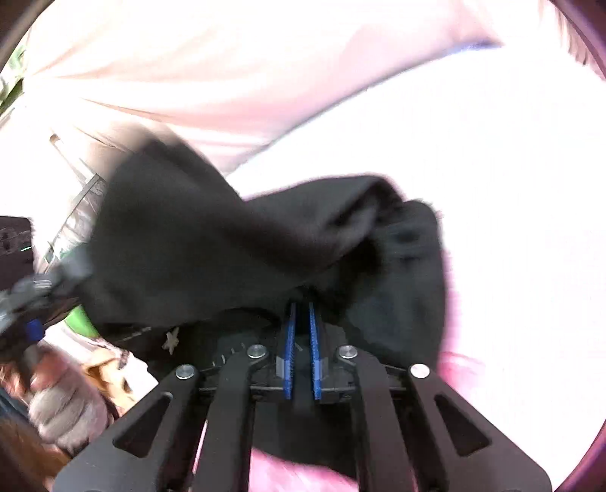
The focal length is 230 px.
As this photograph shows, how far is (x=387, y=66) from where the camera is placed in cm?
34.1

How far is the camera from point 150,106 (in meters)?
0.372

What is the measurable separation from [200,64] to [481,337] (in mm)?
548

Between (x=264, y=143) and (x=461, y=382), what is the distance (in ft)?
1.687

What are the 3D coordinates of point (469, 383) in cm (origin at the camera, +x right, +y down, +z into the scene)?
(7.5, 6.0, 7.2)

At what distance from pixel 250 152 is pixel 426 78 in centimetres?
39.8

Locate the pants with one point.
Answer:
(242,246)

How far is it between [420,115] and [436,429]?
31.9 cm

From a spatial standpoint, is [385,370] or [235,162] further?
[235,162]

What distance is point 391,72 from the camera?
1.155 ft

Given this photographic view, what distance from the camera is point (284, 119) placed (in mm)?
426

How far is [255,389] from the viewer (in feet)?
0.208

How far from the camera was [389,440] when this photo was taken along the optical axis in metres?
0.040

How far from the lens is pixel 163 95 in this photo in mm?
354

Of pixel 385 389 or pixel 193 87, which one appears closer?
pixel 385 389

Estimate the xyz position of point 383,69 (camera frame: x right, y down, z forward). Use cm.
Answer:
(16.3, -37.3, 34.7)

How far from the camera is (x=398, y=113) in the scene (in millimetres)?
267
